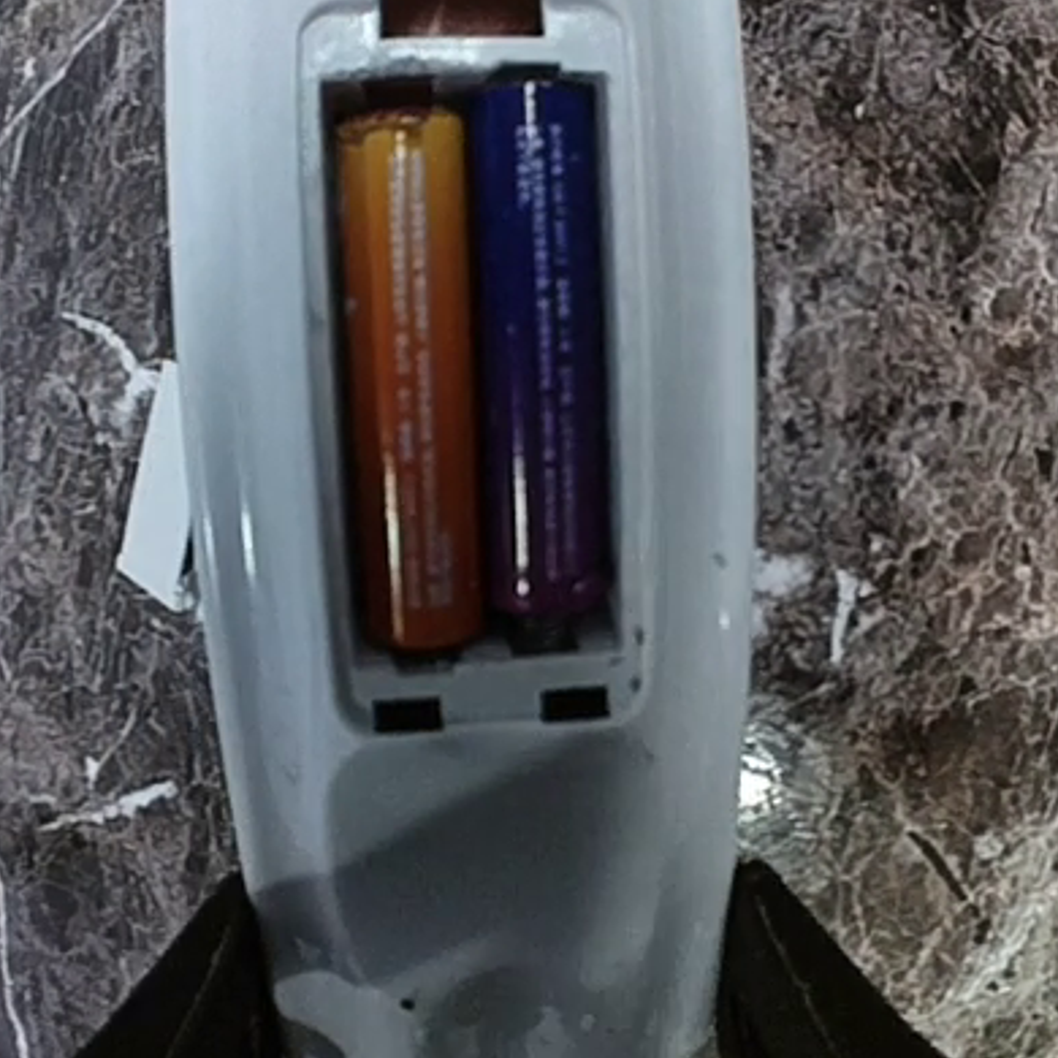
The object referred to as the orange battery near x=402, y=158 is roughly 0.042 meters long.
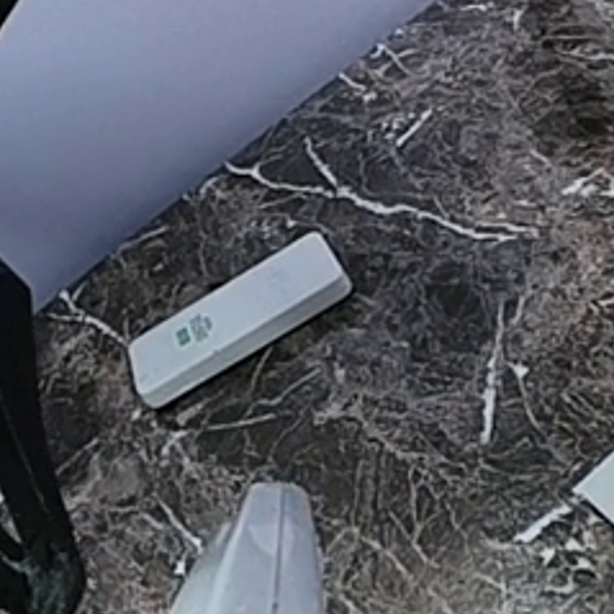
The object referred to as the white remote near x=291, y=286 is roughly 0.138 meters long.
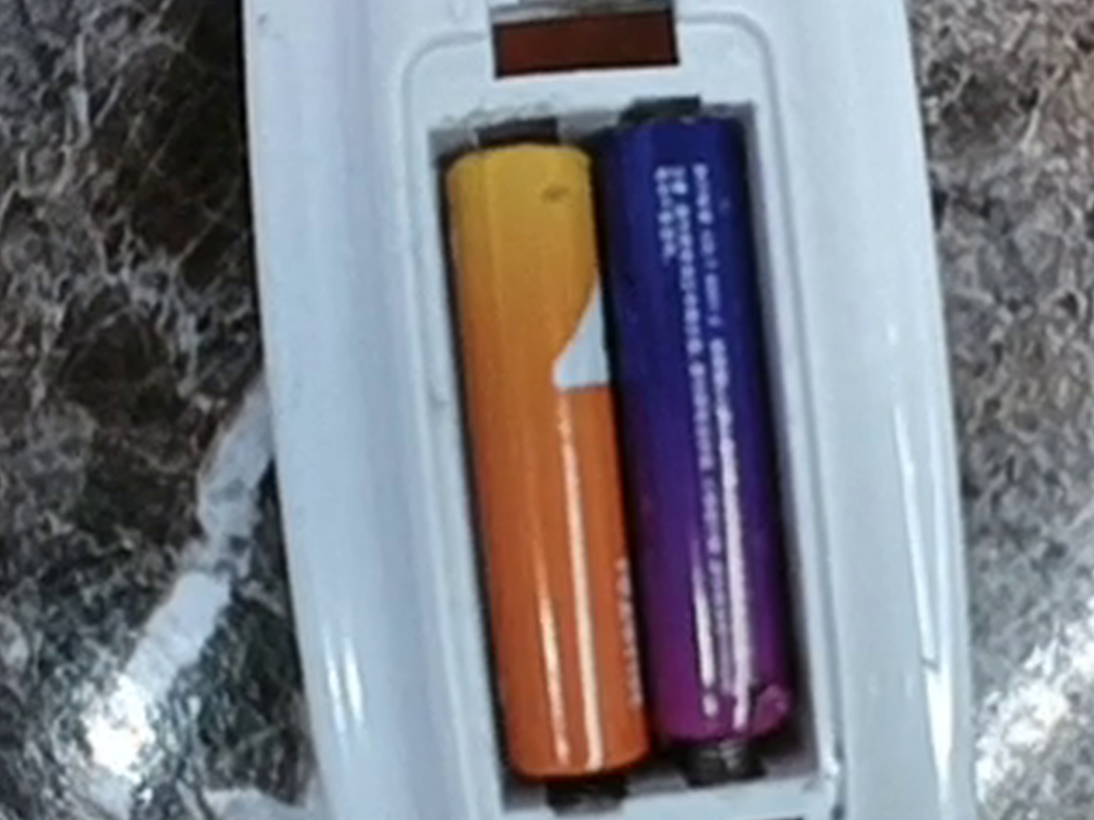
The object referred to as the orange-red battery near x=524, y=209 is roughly 0.042 meters long.
